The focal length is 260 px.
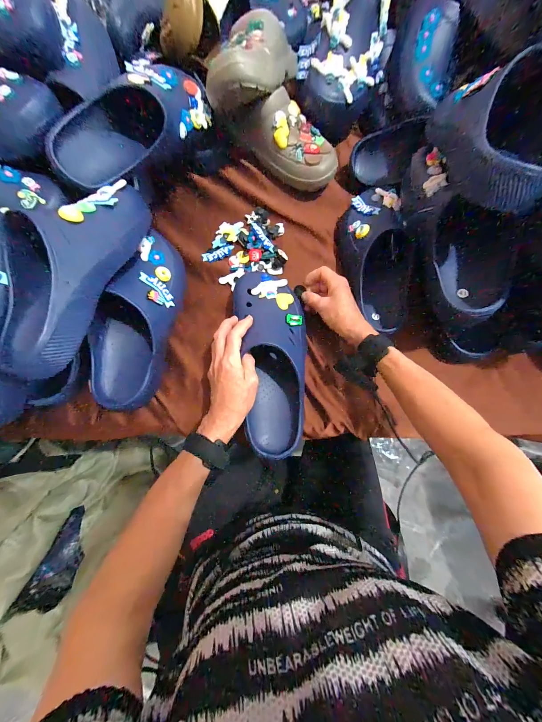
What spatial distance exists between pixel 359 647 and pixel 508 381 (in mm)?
490

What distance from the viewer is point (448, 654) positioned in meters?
0.165

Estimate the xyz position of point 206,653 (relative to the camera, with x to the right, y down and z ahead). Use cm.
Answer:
(-4.7, 21.2, 19.2)

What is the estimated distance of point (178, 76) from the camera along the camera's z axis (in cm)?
43.3

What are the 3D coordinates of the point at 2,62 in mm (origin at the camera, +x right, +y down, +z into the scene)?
(-368, -410, 362)

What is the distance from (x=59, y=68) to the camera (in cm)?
38.6

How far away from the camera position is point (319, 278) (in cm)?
43.5

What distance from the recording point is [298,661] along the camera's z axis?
0.186m

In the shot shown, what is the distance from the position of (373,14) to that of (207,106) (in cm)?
30.2

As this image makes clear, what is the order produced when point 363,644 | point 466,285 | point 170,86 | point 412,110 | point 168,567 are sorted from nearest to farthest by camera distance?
point 363,644
point 168,567
point 466,285
point 170,86
point 412,110

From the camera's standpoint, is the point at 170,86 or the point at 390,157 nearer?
the point at 170,86

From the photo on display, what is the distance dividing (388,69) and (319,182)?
26.9cm

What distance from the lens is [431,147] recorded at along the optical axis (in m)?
0.389

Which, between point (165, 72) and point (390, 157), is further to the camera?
point (390, 157)

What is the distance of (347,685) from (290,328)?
34.4cm

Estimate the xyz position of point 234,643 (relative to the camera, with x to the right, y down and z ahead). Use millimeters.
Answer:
(-27, 210, 196)

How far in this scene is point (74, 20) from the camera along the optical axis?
39.8cm

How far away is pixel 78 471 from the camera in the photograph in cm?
77.7

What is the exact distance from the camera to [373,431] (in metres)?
0.425

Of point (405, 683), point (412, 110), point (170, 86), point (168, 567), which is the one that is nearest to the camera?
point (405, 683)

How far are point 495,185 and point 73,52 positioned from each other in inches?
24.60

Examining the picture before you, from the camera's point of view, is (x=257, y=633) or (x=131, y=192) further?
(x=131, y=192)

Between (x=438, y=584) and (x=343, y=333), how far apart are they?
1.005 meters
